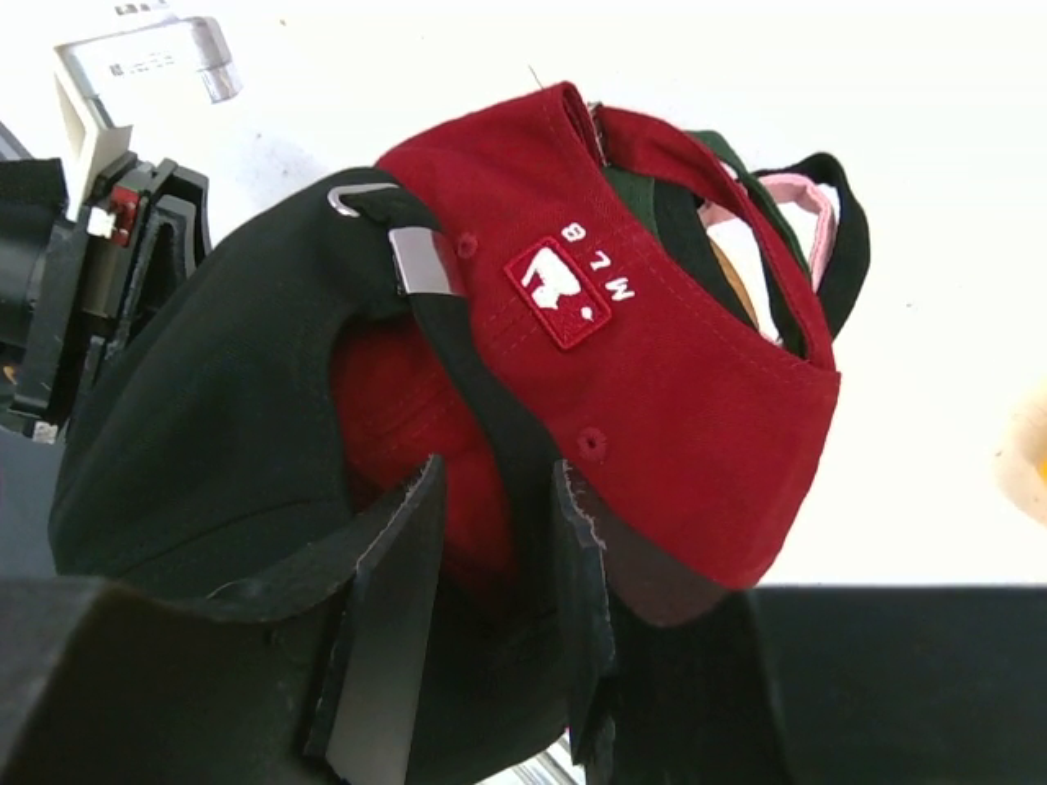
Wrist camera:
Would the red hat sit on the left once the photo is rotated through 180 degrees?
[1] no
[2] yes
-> [2] yes
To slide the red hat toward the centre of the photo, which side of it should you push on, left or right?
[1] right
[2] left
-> [1] right
